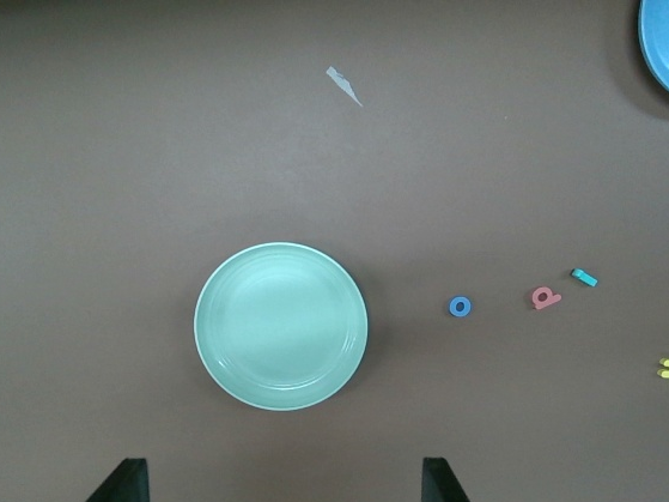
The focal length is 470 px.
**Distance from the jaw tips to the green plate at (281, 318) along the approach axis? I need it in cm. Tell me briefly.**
About 38.5 centimeters, forward only.

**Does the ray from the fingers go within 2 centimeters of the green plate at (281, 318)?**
no

